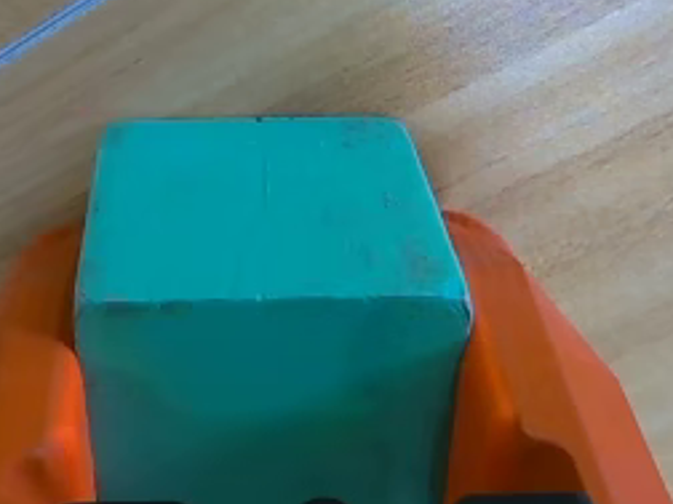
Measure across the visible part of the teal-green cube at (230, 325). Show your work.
Real span: about 4.0 cm
Edge pixels: (76, 325), (468, 325)
Span in pixels = 468 - 76 = 392 px
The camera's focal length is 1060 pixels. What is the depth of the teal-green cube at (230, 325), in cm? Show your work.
Depth = focal length * real span / span in pixels = 1060 * 4.0 / 392 = 10.8 cm
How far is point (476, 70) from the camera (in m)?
0.136
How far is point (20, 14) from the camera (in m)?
0.132
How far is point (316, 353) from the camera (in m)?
0.109
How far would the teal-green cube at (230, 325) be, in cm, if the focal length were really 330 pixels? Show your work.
Depth = focal length * real span / span in pixels = 330 * 4.0 / 392 = 3.4 cm
